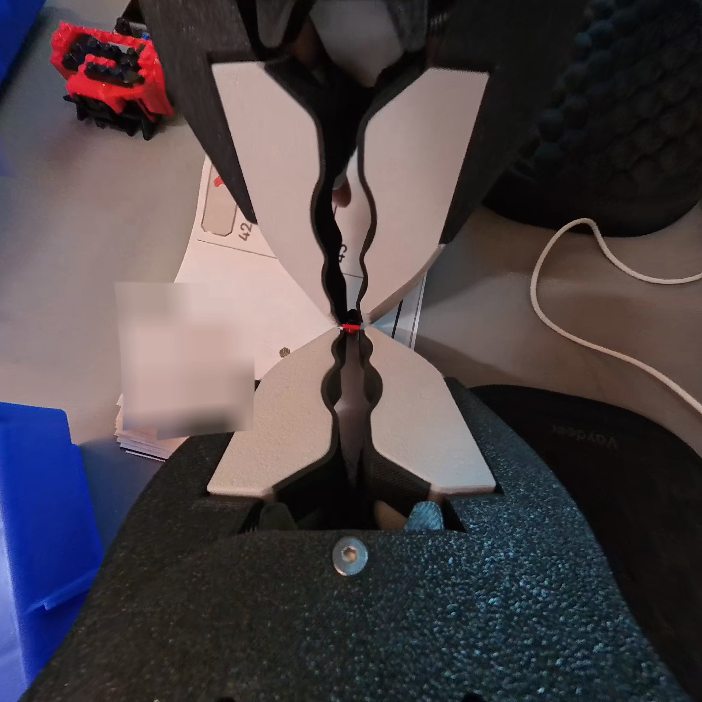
> In this picture, how far from the camera is the spot at pixel (474, 652)?
4.0 cm.
> What's the difference between how far the spot at pixel (609, 310) is and how far the spot at pixel (563, 500) is from the camera?
8.5 cm.
> Pick the farther one: the spot at pixel (482, 109) or the spot at pixel (102, 41).
The spot at pixel (102, 41).
> What's the camera depth reading for the spot at pixel (595, 262)?
15.2 cm.
> How long would a straight line from the spot at pixel (482, 109) to the spot at pixel (521, 120) be?
0.9 cm.
> Tell me the distance between the camera and the spot at pixel (521, 120).
6.6 cm.
> Straight-line distance, the spot at pixel (609, 310) to the spot at pixel (595, 262)?
2.7 cm.
